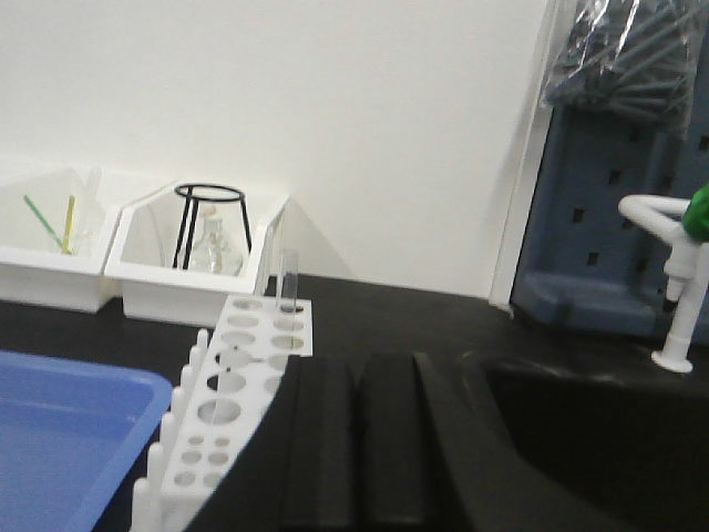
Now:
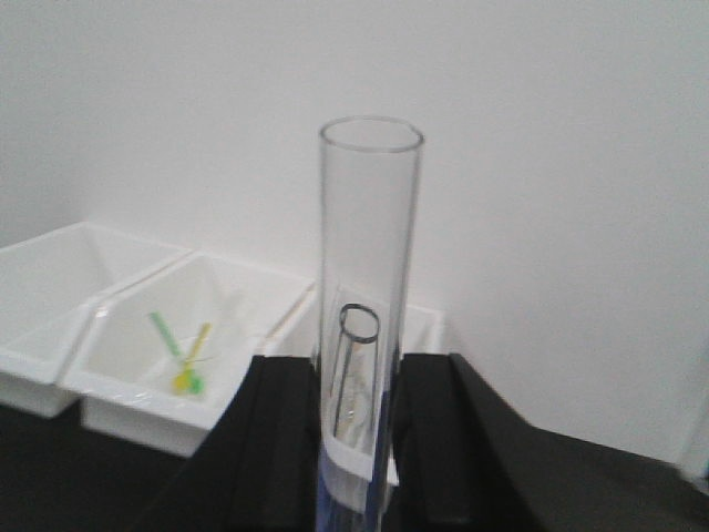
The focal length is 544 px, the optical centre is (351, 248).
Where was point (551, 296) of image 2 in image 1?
[375, 171]
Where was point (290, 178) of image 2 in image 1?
[146, 88]
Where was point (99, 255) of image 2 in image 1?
out of view
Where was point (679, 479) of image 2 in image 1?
[486, 304]
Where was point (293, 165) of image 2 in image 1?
[146, 76]
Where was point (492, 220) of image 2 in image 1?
[321, 110]
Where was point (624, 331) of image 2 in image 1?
[433, 193]
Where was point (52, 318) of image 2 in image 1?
out of view
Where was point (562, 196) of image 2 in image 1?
[372, 85]
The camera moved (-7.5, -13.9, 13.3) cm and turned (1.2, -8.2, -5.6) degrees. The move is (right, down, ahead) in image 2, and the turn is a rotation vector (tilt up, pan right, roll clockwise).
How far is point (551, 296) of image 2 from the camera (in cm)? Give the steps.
Same point in image 1: (375, 171)
Lens distortion: small
Corrected for the turn = (375, 171) rotated by (-1.2, 8.2, 5.6) degrees = (461, 188)
Disparity in y = 188 - 296 = -108 px
Pixels from centre = 188 - 248 = -60 px
Depth = (focal length * move down - pixels from centre * move ahead) / disparity = (544 * (-13.9) - (-60) * 13.3) / (-108) = (-7561.6 - (-798)) / (-108) = -6763.6 / (-108) = 62.6 cm
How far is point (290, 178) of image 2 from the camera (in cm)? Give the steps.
Same point in image 1: (146, 88)
Lens distortion: small
Corrected for the turn = (146, 88) rotated by (-1.2, 8.2, 5.6) degrees = (247, 92)
Disparity in y = 92 - 178 = -86 px
Pixels from centre = 92 - 248 = -156 px
Depth = (focal length * move down - pixels from centre * move ahead) / disparity = (544 * (-13.9) - (-156) * 13.3) / (-86) = (-7561.6 - (-2074.8)) / (-86) = -5486.8 / (-86) = 63.8 cm
